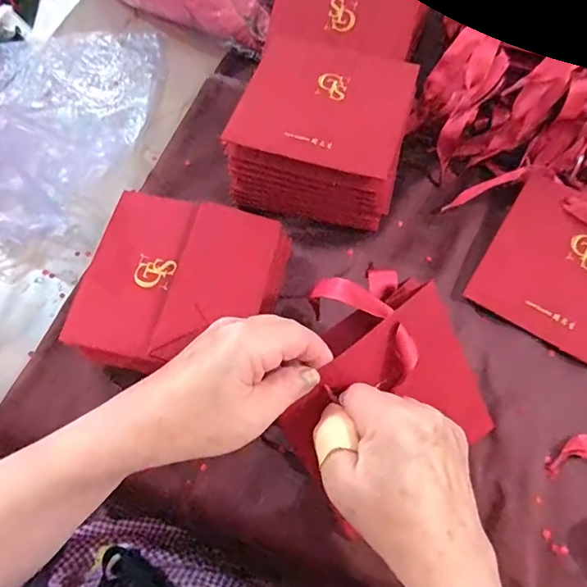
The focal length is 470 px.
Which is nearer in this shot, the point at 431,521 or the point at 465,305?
the point at 431,521

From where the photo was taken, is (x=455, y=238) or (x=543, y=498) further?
(x=455, y=238)

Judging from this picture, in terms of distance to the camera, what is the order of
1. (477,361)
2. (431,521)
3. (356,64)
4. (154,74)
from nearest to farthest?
(431,521) < (477,361) < (356,64) < (154,74)

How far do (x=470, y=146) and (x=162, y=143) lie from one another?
1.019 ft

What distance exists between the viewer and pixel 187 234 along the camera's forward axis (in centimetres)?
38.5

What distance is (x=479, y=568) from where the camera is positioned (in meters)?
0.240

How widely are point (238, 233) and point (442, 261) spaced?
0.187 m

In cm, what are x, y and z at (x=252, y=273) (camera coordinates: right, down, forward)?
(-3.3, -1.6, 38.0)

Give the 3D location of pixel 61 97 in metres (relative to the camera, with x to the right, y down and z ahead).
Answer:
(-0.253, -0.214, 0.513)

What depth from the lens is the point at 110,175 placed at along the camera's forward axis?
0.462 meters

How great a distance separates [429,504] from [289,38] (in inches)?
16.30

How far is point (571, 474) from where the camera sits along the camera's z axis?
1.166ft

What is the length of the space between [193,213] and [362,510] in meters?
0.263

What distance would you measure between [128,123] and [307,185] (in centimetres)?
21.7

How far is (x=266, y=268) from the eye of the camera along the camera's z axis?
15.10 inches

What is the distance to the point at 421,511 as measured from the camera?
0.236m

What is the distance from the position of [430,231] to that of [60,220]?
0.348 metres

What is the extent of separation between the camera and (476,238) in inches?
17.10

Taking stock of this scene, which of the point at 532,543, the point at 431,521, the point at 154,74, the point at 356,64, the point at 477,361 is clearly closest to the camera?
the point at 431,521

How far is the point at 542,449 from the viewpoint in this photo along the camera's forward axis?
36.4 cm

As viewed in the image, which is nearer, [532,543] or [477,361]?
[532,543]

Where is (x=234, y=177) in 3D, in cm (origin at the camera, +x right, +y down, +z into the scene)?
(-5.3, -10.4, 42.2)

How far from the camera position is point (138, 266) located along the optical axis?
374 mm
